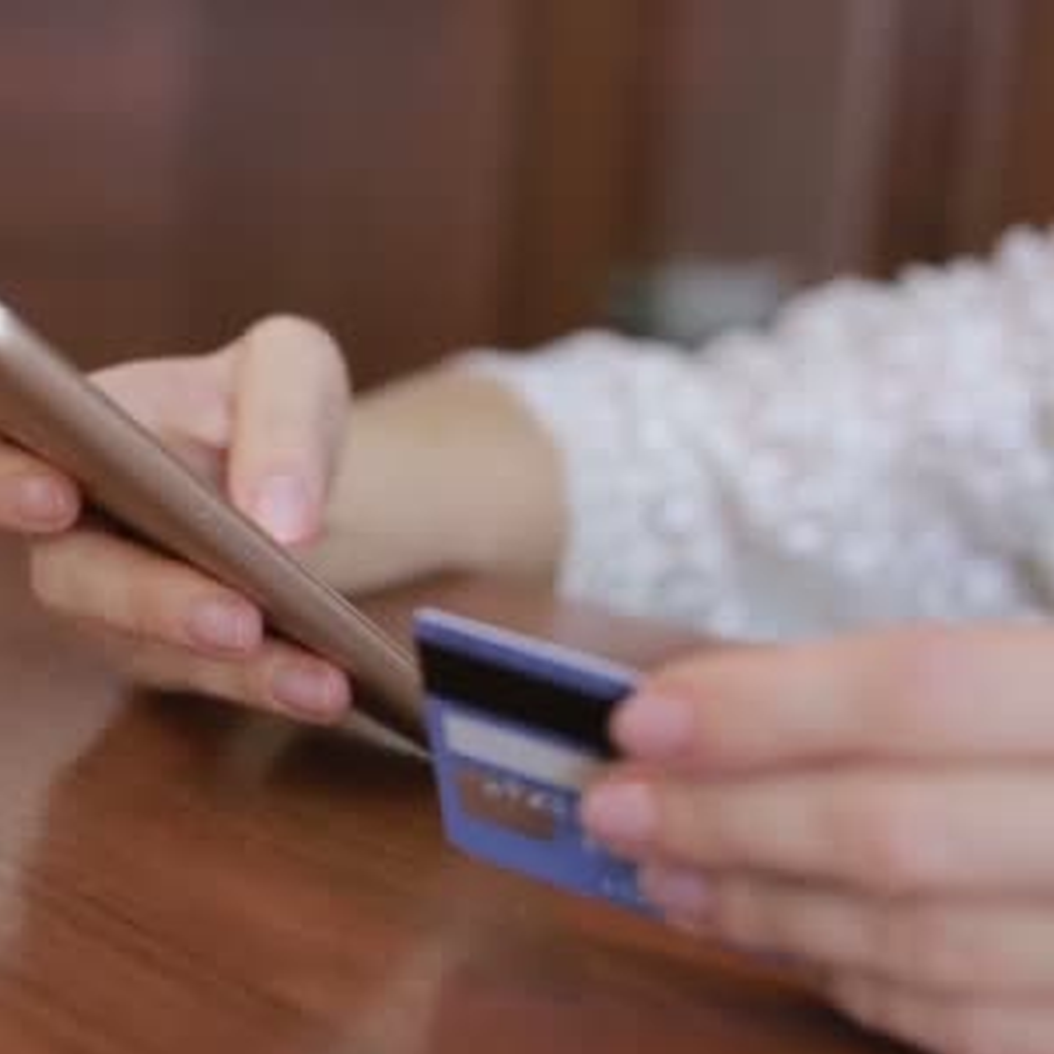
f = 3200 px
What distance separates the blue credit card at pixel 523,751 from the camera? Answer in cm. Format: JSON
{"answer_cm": 61.1}
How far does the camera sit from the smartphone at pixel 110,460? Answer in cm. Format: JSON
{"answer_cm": 67.2}
